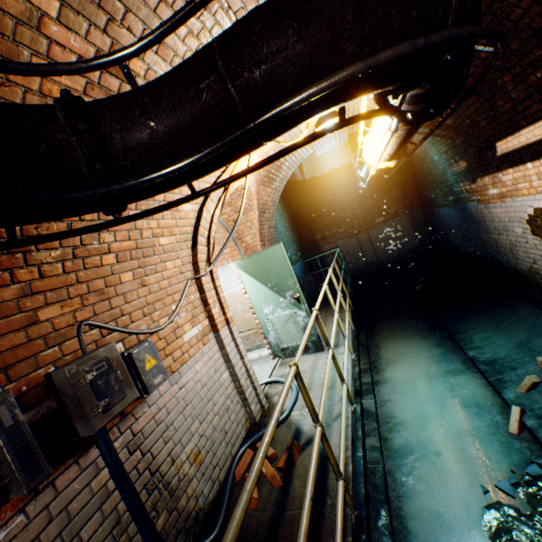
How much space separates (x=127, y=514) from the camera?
6.42 feet

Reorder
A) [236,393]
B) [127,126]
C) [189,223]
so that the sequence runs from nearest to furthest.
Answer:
[127,126] → [189,223] → [236,393]

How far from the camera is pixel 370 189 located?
10.5 m

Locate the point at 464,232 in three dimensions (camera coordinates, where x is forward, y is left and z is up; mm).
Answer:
(7003, -4972, 996)

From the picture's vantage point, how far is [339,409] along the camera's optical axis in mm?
3266

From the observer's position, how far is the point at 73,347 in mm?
1946

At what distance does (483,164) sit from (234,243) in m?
4.69

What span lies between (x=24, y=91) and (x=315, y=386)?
4116 millimetres

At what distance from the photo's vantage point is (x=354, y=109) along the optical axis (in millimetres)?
4883

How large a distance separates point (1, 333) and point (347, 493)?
8.43 feet

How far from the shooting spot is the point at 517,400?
135 inches

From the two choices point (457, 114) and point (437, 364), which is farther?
point (437, 364)

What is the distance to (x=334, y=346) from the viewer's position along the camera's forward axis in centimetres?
498

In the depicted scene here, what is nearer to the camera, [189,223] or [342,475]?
[342,475]

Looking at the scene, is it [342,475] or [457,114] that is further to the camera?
[457,114]

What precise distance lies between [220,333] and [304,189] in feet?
29.4

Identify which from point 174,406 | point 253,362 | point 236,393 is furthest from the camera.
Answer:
point 253,362

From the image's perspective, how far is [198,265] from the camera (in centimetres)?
346

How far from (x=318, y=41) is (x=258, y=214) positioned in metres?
4.61

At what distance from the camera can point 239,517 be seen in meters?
0.99

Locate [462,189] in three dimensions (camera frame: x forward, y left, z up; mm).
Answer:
(6034, -4246, 1820)

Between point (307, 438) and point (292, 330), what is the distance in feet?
7.24

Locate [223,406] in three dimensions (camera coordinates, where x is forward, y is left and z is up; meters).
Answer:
(3.29, 0.58, -1.64)
